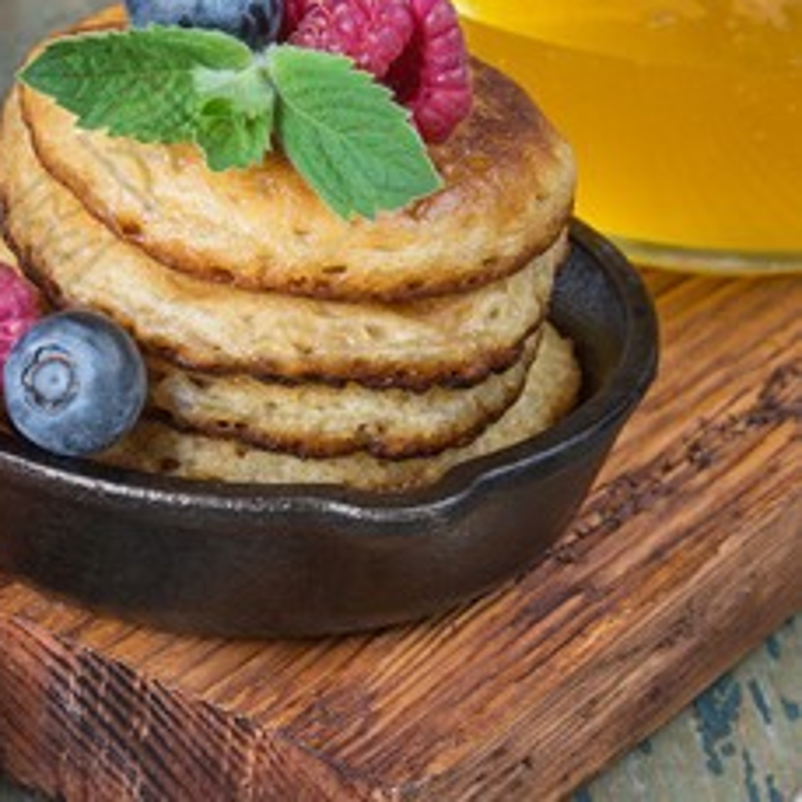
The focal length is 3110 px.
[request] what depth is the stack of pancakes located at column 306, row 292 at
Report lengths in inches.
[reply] 13.6 inches
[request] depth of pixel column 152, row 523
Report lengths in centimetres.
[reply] 34.0 centimetres
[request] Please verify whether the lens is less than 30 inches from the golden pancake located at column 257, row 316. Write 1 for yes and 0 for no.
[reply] 1
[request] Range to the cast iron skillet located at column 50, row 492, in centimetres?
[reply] 34.2 centimetres
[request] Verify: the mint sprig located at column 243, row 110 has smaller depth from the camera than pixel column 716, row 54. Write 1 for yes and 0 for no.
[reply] 1
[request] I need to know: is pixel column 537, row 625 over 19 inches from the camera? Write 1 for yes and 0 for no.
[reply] 0
